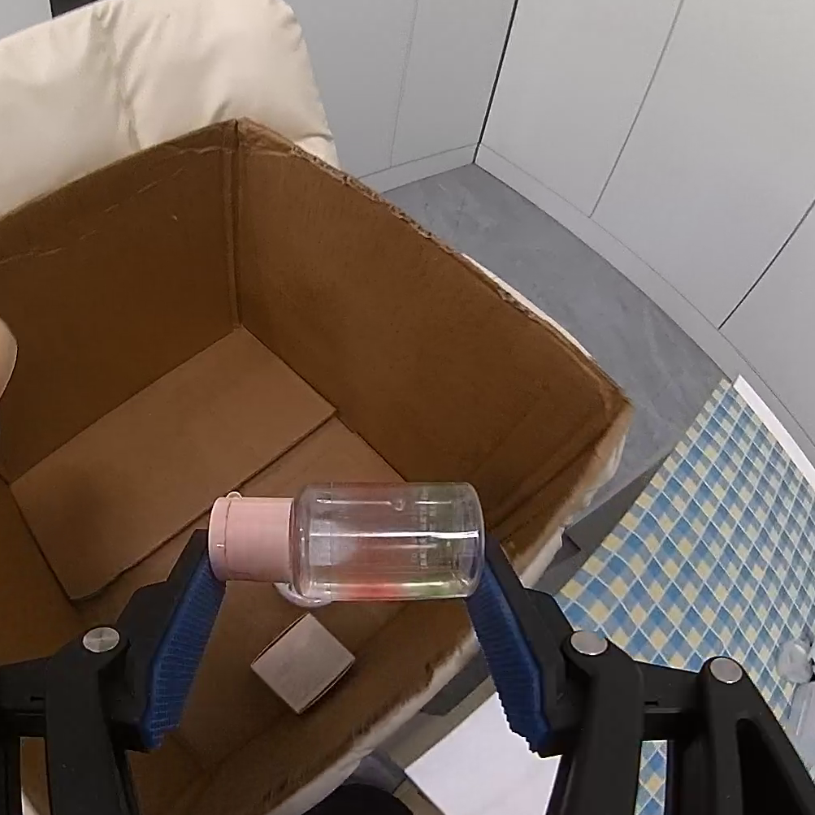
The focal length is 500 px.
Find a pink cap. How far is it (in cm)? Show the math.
Position in the image: (252, 539)
Edges: (250, 497), (250, 579)
Size in the image = 579 - 497 = 82 px
Actual size ≈ 1.8 cm
Distance = focal length · actual size / size in the image = 500 · 1.8 / 82 = 11.0 cm
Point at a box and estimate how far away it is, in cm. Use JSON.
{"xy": [143, 260], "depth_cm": 32.5}
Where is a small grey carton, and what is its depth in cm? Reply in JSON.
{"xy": [302, 661], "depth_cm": 27.8}
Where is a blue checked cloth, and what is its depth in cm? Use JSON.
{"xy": [729, 552], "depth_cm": 34.2}
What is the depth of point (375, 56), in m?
0.896
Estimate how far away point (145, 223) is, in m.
0.302
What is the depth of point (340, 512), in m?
0.106
